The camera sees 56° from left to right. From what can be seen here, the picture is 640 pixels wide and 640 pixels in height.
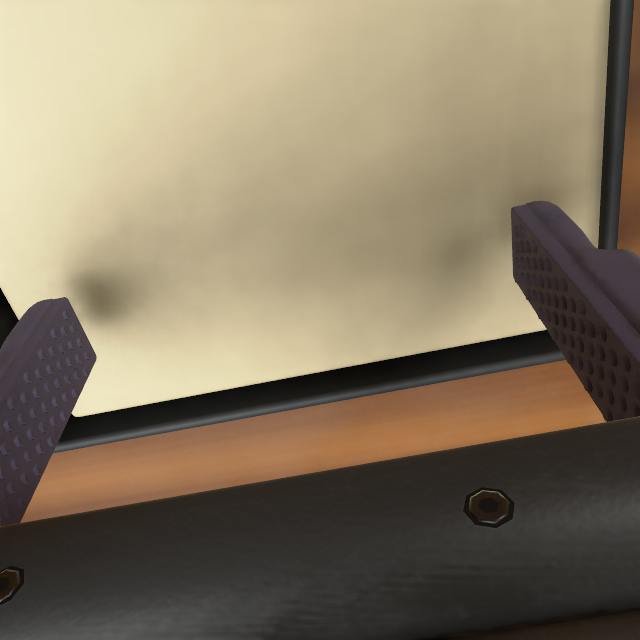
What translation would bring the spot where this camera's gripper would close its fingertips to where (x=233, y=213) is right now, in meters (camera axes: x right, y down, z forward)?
(-0.015, -0.019, 0.004)

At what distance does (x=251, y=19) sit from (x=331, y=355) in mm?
93

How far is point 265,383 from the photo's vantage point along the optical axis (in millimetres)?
196

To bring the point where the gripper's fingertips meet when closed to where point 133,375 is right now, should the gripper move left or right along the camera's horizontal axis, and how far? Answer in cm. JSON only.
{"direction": "left", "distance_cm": 5.0}

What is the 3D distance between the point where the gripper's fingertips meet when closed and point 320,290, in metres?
0.019

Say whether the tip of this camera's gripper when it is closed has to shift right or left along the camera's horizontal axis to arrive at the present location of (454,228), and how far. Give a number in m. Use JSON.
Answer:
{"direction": "right", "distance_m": 0.043}

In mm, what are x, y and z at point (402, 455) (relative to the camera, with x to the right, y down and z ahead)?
(32, 53, 236)

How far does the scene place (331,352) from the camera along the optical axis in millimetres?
181

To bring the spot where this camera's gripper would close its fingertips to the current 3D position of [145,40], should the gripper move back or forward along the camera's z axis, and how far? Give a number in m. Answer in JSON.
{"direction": "back", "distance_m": 0.019}

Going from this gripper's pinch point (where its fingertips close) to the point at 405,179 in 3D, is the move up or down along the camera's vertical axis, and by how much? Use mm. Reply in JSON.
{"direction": "up", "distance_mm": 27}

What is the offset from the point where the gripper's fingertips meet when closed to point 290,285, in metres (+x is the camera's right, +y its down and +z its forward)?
(-0.001, -0.001, 0.016)

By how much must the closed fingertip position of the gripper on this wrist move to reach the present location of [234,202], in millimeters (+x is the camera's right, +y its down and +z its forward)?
(-15, -22, 2)

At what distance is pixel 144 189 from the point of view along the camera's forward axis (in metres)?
0.152

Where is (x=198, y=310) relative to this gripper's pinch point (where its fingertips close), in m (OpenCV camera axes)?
(-0.027, 0.006, 0.019)

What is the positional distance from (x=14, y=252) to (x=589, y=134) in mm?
151

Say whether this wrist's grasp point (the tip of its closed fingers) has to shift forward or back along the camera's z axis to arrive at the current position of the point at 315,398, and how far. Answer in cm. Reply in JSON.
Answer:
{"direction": "forward", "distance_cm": 3.4}

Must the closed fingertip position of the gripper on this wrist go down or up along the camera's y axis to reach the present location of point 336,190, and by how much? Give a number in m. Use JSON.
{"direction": "up", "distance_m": 0.025}

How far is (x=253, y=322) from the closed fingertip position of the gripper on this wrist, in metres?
0.027

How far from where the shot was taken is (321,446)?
232 mm

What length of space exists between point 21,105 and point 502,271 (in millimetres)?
129
